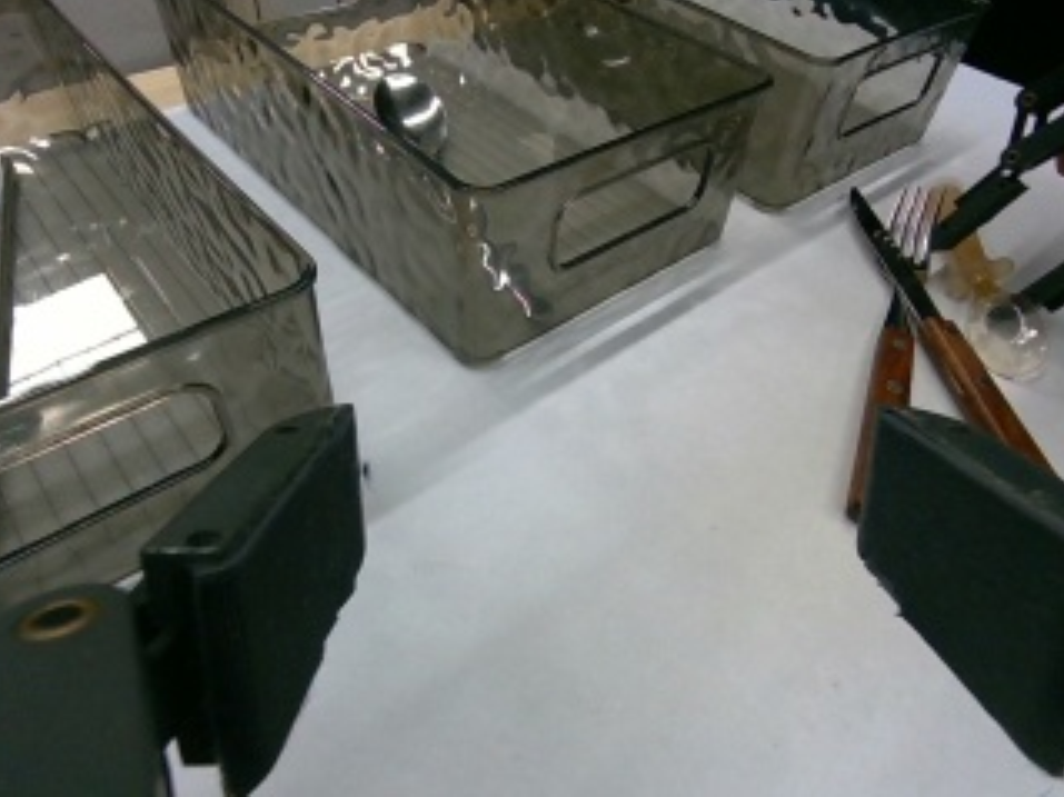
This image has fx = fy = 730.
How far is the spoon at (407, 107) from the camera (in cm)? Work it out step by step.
Actual size ≈ 4.2 cm
Opposite edges: (381, 81), (443, 143)
Apparent size = √((443 − 381)² + (143 − 81)²) = 88 px
Depth = focal length × actual size ÷ apparent size = 730 × 4.2 ÷ 88 = 34.8 cm
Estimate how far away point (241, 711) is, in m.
0.07
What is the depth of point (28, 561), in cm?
17.4
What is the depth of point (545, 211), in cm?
23.7
